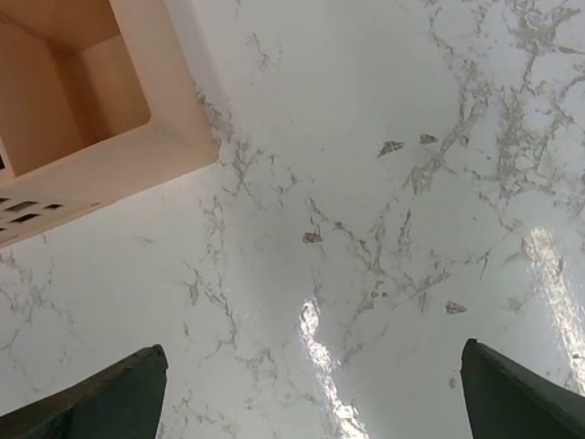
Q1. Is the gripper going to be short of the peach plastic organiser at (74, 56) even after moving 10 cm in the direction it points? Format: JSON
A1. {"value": true}

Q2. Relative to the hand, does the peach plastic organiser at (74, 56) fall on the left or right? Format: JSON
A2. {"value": "left"}

